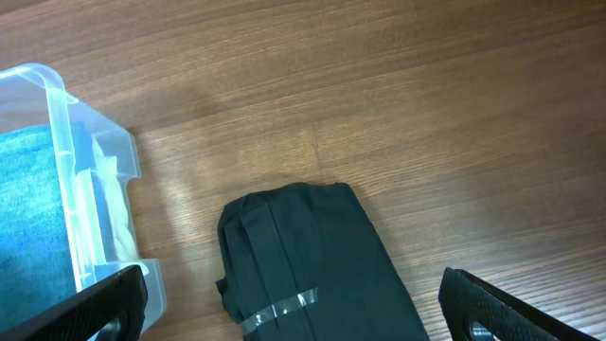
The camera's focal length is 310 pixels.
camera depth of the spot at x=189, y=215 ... 371 millimeters
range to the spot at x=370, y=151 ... 370 millimeters
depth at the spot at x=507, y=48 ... 380 millimeters
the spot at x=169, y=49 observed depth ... 406 millimeters
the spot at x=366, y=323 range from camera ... 307 millimeters
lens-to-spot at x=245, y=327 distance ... 298 millimeters
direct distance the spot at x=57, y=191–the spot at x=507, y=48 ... 534 millimeters
